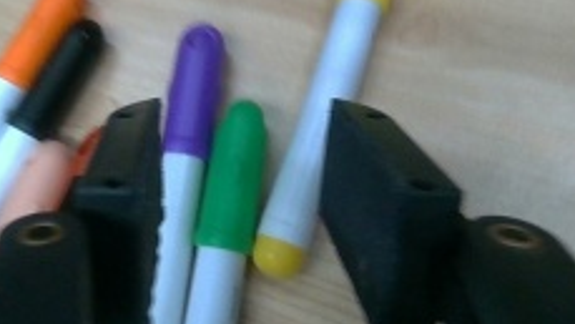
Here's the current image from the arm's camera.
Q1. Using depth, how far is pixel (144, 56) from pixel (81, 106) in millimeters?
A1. 29

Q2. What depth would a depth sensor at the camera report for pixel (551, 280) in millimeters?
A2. 71

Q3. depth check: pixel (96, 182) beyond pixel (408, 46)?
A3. no

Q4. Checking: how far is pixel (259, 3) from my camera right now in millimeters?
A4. 196

